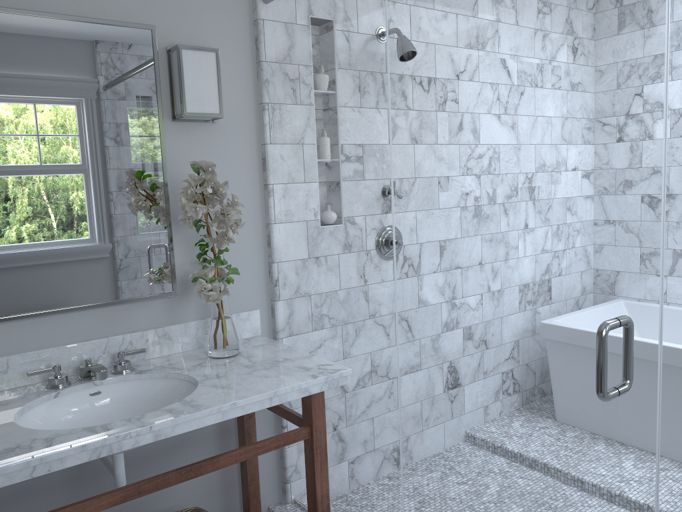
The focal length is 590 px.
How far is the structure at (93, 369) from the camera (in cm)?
199.0
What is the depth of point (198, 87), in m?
2.14
